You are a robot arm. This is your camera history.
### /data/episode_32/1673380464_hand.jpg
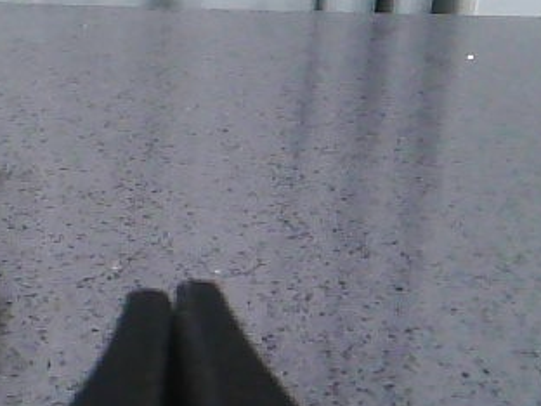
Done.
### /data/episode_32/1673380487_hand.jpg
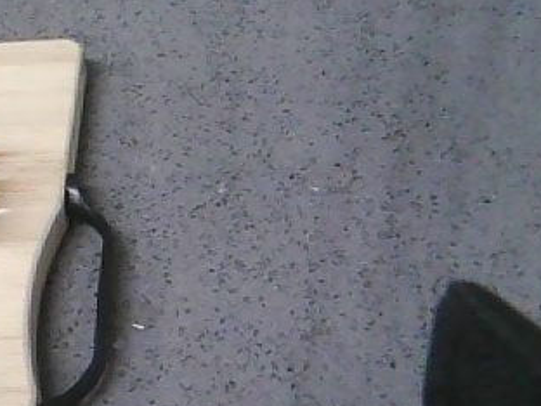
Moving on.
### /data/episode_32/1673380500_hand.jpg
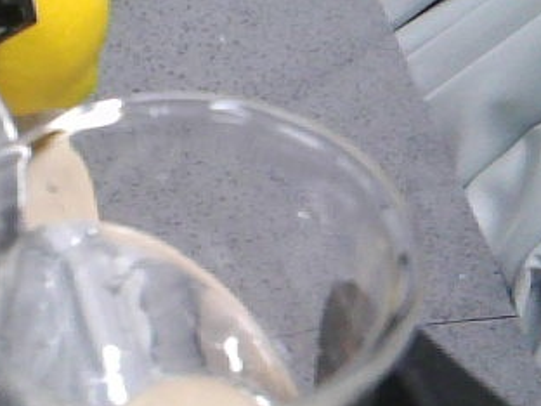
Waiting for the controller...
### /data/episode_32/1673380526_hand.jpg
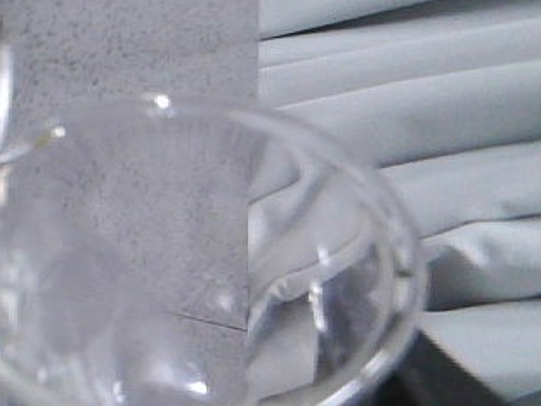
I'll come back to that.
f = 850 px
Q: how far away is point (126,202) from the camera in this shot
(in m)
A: 0.111
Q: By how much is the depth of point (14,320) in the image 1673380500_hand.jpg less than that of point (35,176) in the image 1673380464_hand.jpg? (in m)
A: 0.279
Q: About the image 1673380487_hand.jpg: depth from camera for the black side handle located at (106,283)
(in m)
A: 0.317
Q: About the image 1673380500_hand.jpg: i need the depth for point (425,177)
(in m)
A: 0.525
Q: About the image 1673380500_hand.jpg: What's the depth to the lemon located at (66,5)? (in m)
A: 0.228
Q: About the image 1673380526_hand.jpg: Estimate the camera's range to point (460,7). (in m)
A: 0.580
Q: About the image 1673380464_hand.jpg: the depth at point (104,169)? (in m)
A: 0.397
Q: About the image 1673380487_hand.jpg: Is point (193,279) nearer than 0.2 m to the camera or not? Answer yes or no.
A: No
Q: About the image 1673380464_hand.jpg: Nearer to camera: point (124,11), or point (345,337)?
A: point (345,337)
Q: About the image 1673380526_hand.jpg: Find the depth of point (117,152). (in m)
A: 0.101
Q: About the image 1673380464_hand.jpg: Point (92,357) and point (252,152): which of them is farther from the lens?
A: point (252,152)
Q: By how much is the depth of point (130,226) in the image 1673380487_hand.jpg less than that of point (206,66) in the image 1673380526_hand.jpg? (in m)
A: 0.171
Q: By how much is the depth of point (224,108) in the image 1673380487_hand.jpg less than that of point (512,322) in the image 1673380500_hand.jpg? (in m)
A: 0.137
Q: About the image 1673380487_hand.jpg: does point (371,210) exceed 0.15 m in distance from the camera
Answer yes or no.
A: Yes
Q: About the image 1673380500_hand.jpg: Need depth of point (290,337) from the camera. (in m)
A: 0.120
